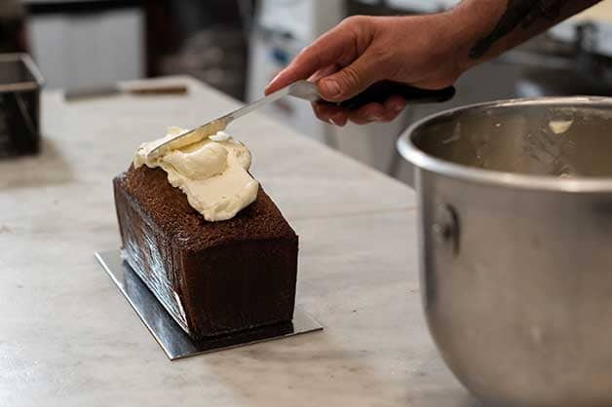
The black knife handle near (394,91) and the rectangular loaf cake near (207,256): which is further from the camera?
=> The black knife handle.
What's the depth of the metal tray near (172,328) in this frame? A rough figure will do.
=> 1.2 metres.
